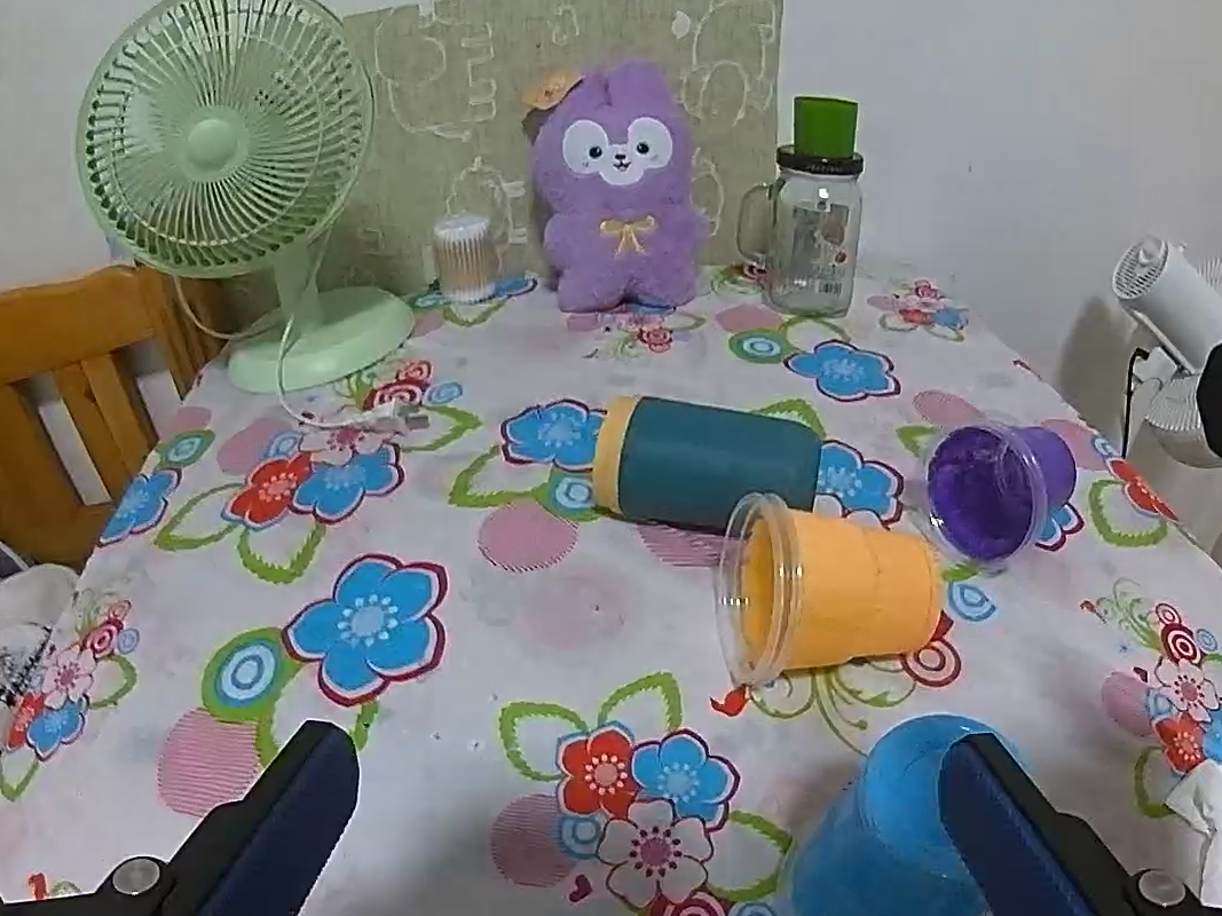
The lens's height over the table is 9.6in.
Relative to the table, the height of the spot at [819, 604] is 2.1in.
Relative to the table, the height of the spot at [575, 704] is 0.0in.
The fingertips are 5.2in off the table.
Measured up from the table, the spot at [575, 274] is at 1.4in.
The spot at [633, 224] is 3.0in above the table.
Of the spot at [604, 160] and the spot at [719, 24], the spot at [719, 24] is higher.
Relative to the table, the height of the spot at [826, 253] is 2.4in.
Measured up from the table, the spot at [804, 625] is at 1.8in.
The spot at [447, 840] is 0.0in above the table.
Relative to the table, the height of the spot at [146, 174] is 8.1in.
